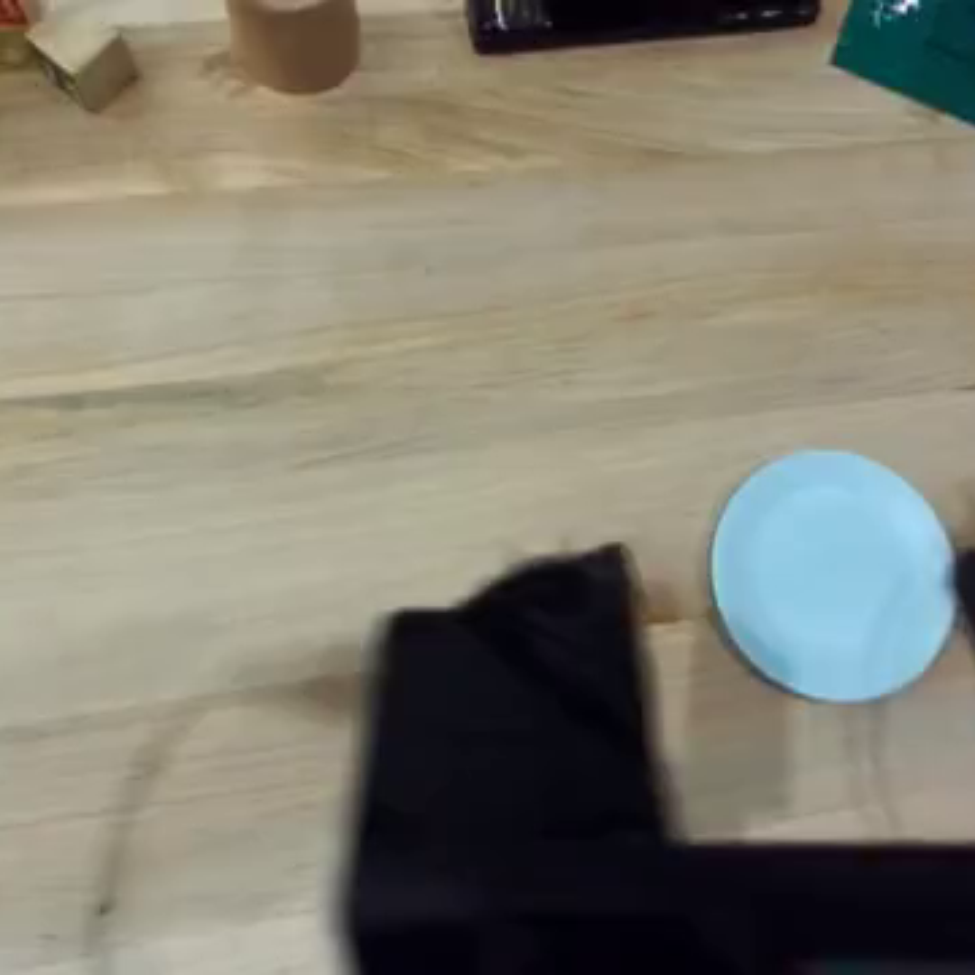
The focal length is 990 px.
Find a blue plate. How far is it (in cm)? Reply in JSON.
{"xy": [835, 575], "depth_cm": 45.1}
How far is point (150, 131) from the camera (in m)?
0.463
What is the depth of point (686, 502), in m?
0.455
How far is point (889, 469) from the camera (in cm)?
46.3
